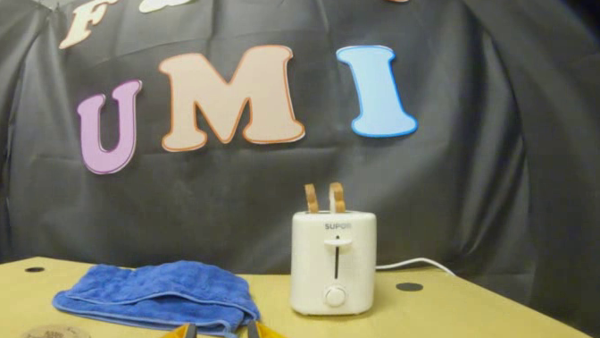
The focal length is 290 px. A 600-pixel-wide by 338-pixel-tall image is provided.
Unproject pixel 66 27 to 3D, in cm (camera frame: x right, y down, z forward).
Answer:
(-97.0, -82.1, 84.9)

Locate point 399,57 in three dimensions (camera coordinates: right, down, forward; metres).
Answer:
(0.327, -0.391, 0.803)

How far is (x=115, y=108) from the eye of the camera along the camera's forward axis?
774 millimetres

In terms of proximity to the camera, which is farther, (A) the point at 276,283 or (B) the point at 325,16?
(B) the point at 325,16

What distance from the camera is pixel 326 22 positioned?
82.8 cm

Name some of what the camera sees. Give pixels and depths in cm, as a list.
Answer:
- blue towel (161, 293): 34.9 cm

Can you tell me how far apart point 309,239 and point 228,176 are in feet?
1.293

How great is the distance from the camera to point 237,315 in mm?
350

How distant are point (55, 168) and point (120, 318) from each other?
0.771 m

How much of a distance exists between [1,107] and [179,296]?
1.094 metres

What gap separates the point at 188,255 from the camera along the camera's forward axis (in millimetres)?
725

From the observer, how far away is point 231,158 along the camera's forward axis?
0.760 metres

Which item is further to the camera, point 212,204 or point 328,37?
point 328,37

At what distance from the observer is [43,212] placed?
67.0 cm

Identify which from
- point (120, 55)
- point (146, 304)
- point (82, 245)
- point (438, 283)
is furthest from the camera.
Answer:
point (120, 55)

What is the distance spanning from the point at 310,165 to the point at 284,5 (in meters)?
0.622

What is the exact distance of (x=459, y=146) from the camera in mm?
752

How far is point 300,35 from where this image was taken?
81.9 centimetres
